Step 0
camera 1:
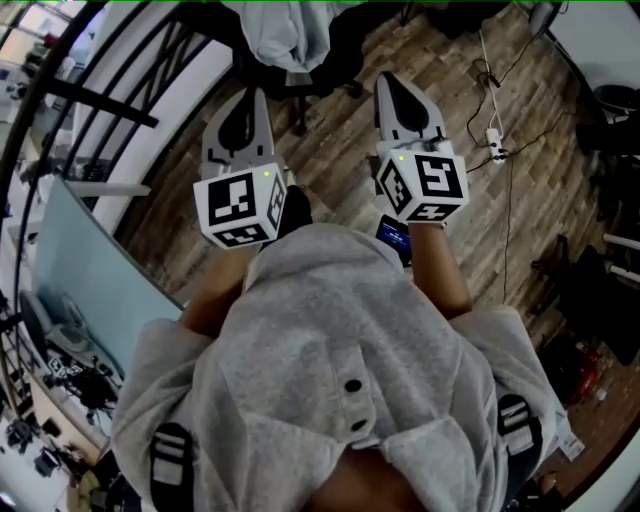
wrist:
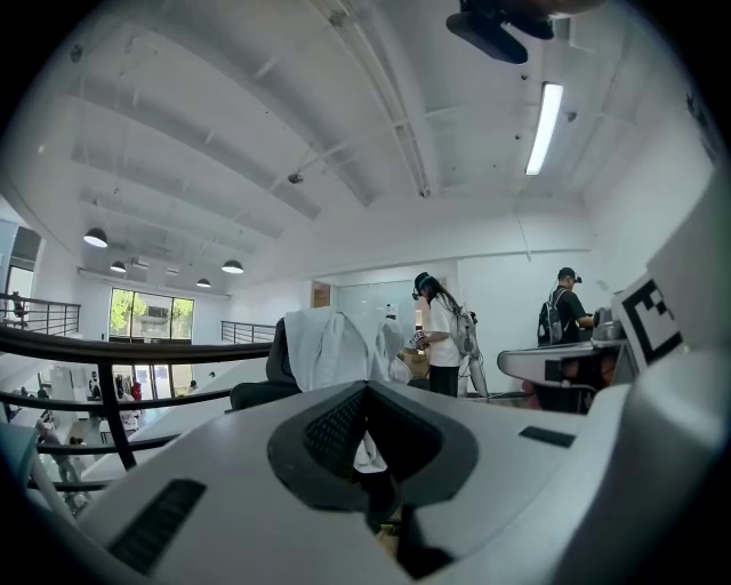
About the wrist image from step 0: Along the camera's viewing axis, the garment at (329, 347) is 0.27 metres out.
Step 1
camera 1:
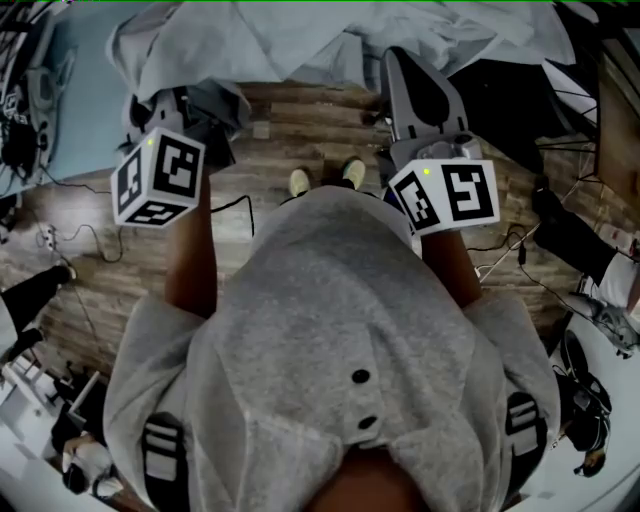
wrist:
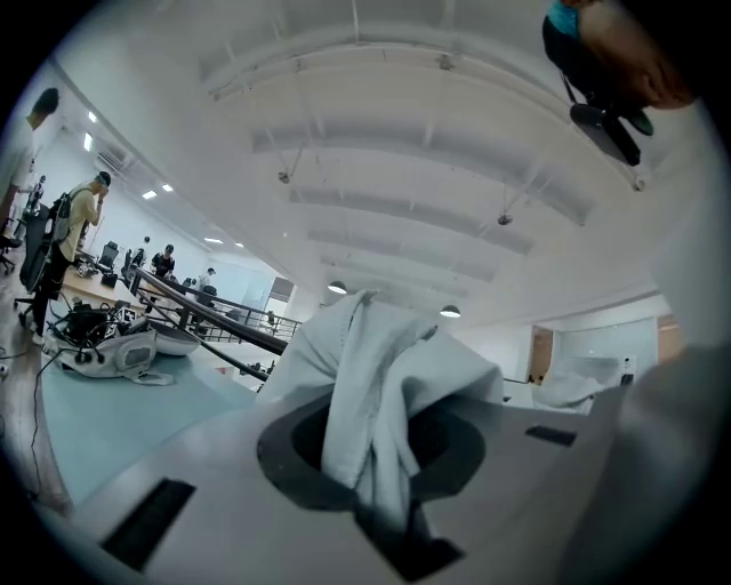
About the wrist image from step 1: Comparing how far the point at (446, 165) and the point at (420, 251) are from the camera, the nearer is the point at (446, 165).
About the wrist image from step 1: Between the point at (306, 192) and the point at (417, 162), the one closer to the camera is the point at (417, 162).
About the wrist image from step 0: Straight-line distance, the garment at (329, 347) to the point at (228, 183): 4.28 metres.
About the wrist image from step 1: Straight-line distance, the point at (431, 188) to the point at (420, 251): 2.01 metres.
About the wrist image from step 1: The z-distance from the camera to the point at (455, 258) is 4.27 metres.
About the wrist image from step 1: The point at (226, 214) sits 2.52 metres from the camera.
